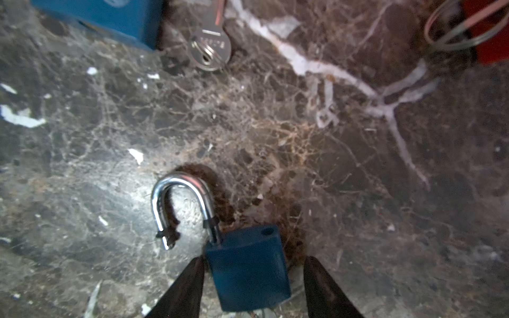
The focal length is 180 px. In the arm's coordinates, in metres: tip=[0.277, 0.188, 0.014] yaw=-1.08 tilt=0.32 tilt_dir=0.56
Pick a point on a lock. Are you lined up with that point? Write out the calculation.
Lock: pixel (244, 256)
Spot straight below the gripper: (250, 266)
Offset right in the picture: about -0.003 m
Offset up in the picture: about 0.009 m
Picture right, in the arm's axes = (cos(yaw), sin(yaw)) = (cos(-1.08), sin(-1.08)) = (0.471, -0.882)
Picture up, in the arm's axes = (-sin(yaw), cos(yaw)) = (0.882, 0.471)
Move = offset right * picture right + offset up * picture up = -0.003 * (0.471, -0.882) + 0.009 * (0.882, 0.471) = (0.007, 0.007) m
New position = tip + move = (0.277, 0.188) + (0.007, 0.007) = (0.284, 0.195) m
Length of the move = sqrt(0.007^2 + 0.007^2) = 0.010 m
Lined up (within 0.02 m)? 0.010 < 0.02, so yes
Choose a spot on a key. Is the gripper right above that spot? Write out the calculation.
Key: pixel (209, 45)
Spot straight below the gripper: (250, 266)
Offset right in the picture: about -0.018 m
Offset up in the picture: about 0.100 m
Picture right, in the arm's axes = (cos(yaw), sin(yaw)) = (cos(-1.08), sin(-1.08)) = (0.471, -0.882)
Picture up, in the arm's axes = (-sin(yaw), cos(yaw)) = (0.882, 0.471)
Move = offset right * picture right + offset up * picture up = -0.018 * (0.471, -0.882) + 0.100 * (0.882, 0.471) = (0.080, 0.063) m
New position = tip + move = (0.277, 0.188) + (0.080, 0.063) = (0.357, 0.251) m
Length of the move = sqrt(0.080^2 + 0.063^2) = 0.102 m
Lined up (within 0.02 m)? 0.102 >= 0.02, so no
